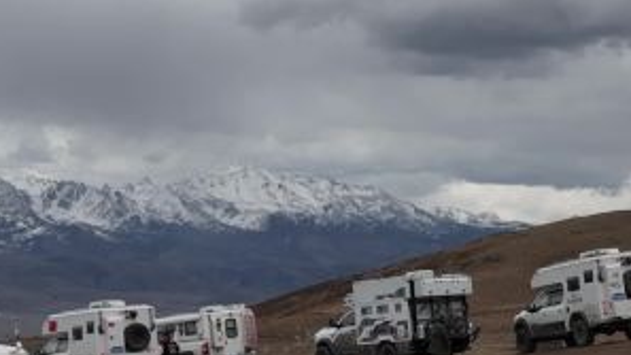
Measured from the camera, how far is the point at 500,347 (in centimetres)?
5252

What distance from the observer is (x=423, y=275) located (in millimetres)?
45491

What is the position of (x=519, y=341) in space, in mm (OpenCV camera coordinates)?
(6721, 5404, 47637)

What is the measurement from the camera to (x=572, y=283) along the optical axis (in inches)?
1831

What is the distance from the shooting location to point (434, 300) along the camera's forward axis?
1784 inches

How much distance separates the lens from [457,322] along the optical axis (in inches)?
1792

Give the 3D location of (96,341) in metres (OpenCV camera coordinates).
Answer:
(-6.45, 4.86, 43.82)

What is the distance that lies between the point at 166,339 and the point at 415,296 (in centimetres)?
783

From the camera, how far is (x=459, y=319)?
45648 mm

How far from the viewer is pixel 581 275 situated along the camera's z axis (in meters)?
46.3

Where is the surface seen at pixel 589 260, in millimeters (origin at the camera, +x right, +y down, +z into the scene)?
(8731, 2645, 45904)

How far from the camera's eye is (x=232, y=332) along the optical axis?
149ft

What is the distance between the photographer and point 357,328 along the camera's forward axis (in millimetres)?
46177
